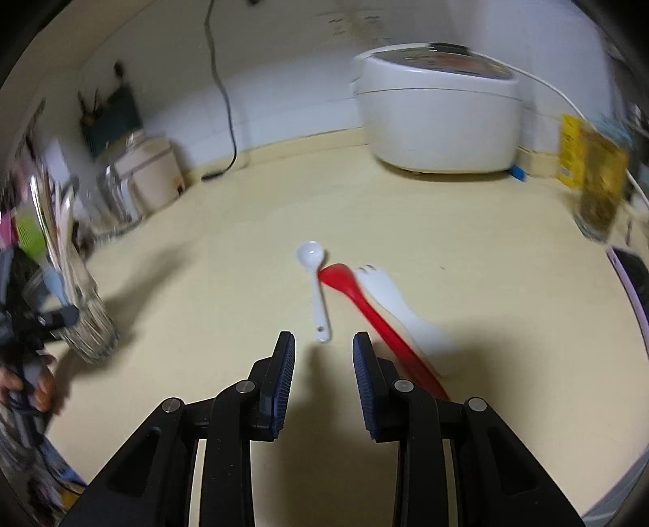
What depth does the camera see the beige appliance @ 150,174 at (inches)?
18.8 in
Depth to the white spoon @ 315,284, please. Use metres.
0.201 m
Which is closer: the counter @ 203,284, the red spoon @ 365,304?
the red spoon
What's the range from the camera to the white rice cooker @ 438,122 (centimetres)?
22.9 cm
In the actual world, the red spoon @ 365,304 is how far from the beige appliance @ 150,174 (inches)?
24.1 in
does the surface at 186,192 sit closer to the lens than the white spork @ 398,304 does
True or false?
false
